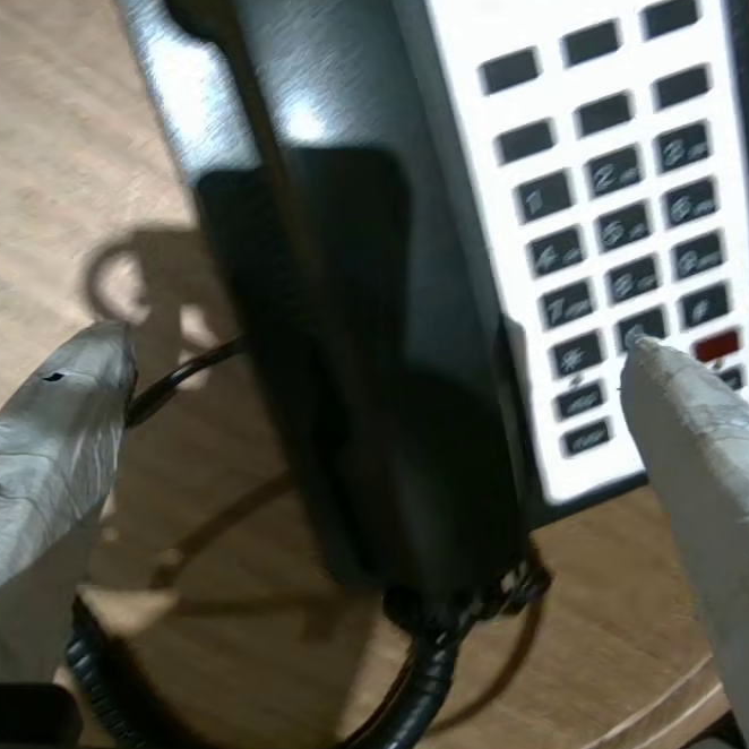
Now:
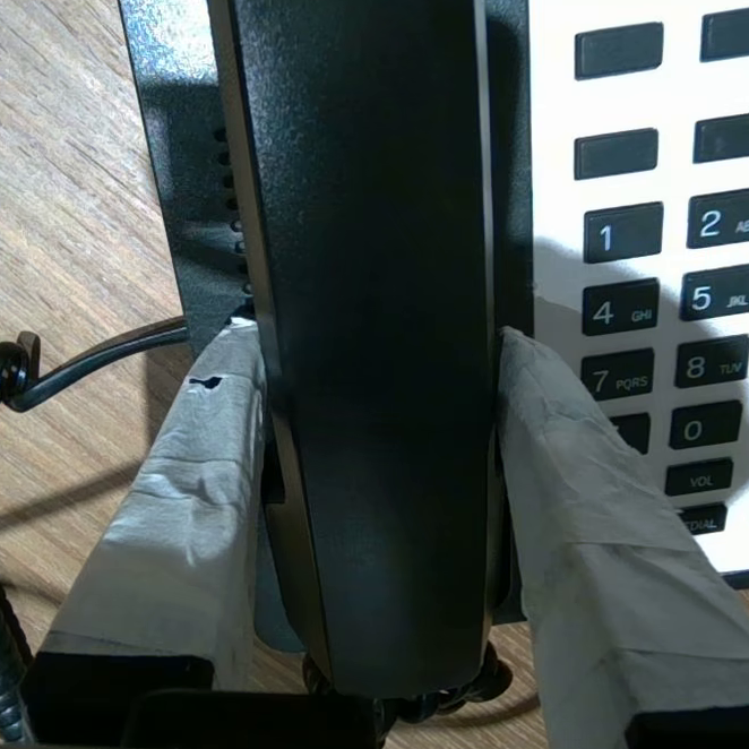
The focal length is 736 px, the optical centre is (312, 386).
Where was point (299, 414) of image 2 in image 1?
[346, 370]
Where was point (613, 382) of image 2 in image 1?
[566, 309]
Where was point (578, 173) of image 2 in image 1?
[503, 160]
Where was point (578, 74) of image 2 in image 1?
[486, 92]
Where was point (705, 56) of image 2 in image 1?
[567, 64]
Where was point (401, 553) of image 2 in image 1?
[442, 468]
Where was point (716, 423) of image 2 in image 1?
[649, 324]
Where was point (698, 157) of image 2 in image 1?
[582, 133]
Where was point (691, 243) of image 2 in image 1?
[594, 194]
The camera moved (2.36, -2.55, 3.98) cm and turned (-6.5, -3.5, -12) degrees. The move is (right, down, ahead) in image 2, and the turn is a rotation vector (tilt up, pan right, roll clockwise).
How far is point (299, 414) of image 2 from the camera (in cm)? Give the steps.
Match in image 1: (346, 370)
Lens distortion: small
Without the rotation = (346, 370) rotated by (6.5, 3.5, 12) degrees = (403, 299)
Parallax in y = 299 - 414 = -115 px
Pixels from centre = 299 - 386 = -87 px
Depth = (focal length · move down - pixels from centre · move ahead) / parallax = (736 · (-2.55) - (-87) · 3.98) / (-115) = (-1876.8 - (-346.26)) / (-115) = -1530.54 / (-115) = 13.3 cm
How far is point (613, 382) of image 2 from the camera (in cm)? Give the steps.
Match in image 1: (566, 309)
Lens distortion: small
Without the rotation = (566, 309) rotated by (6.5, 3.5, 12) degrees = (641, 283)
Parallax in y = 283 - 382 = -99 px
Pixels from centre = 283 - 386 = -103 px
Depth = (focal length · move down - pixels from centre · move ahead) / parallax = (736 · (-2.55) - (-103) · 3.98) / (-99) = (-1876.8 - (-409.94)) / (-99) = -1466.86 / (-99) = 14.8 cm
